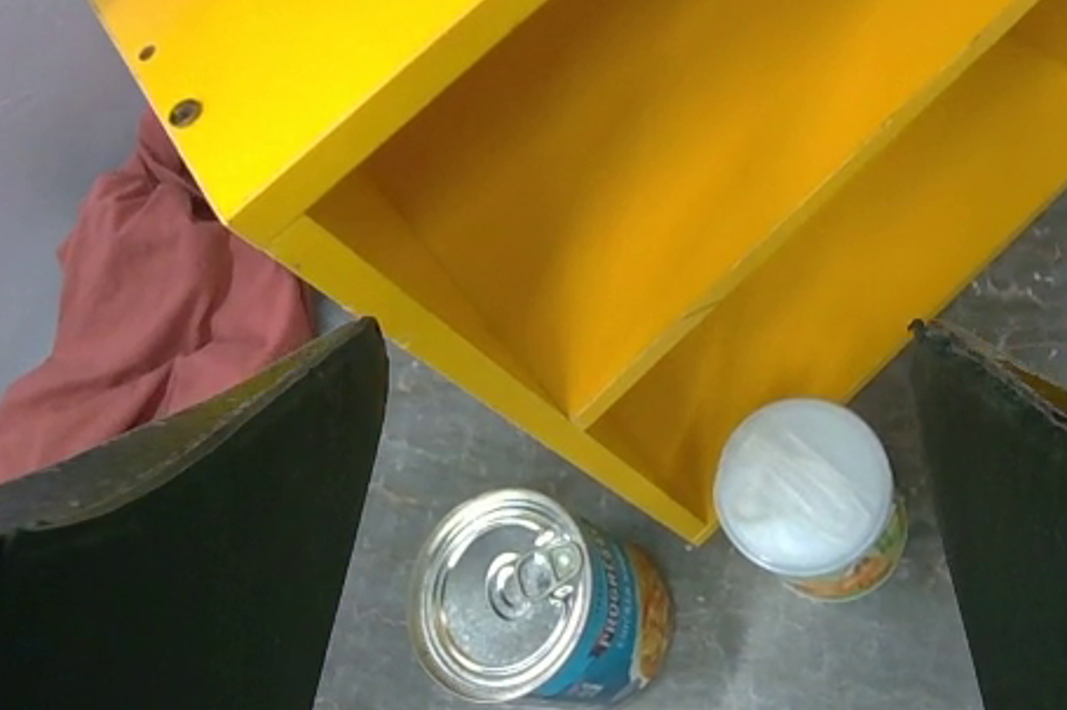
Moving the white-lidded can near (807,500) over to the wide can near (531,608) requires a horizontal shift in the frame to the left.
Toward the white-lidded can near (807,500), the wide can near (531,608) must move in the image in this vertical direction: up.
